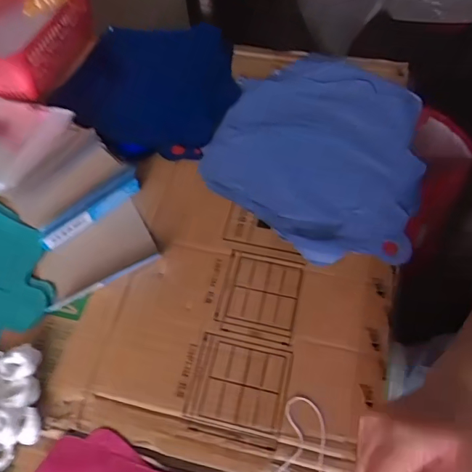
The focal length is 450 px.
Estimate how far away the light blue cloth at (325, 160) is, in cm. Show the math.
Edges: (198, 167), (425, 167)
True size ~ 26.1 cm
Size in pixels = 425 - 198 = 227 px
Distance from the camera = focal length * true size / size in pixels = 450 * 26.1 / 227 = 51.7 cm
